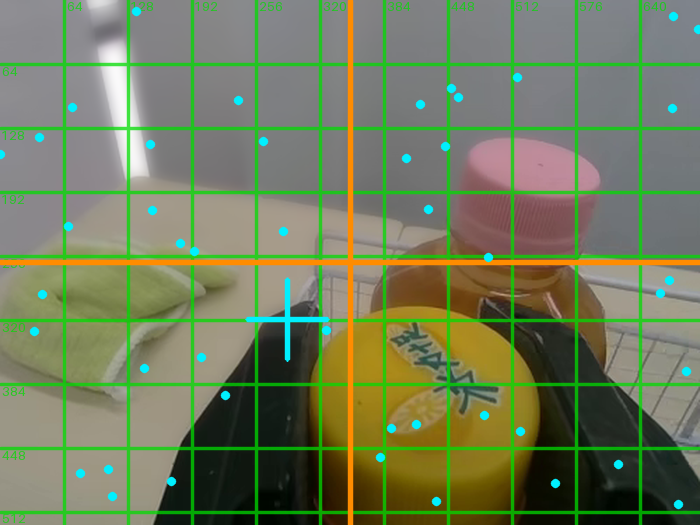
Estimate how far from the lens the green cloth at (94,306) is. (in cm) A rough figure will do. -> Approximately 47 centimetres
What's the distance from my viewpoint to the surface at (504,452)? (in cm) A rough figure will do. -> Approximately 6 centimetres
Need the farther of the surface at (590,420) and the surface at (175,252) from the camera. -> The surface at (175,252)
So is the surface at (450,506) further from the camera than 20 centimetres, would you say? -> No
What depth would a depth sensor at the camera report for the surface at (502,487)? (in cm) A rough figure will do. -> Approximately 6 centimetres
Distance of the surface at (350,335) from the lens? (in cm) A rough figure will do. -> Approximately 8 centimetres
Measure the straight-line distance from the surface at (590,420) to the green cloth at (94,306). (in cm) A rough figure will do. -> Approximately 48 centimetres
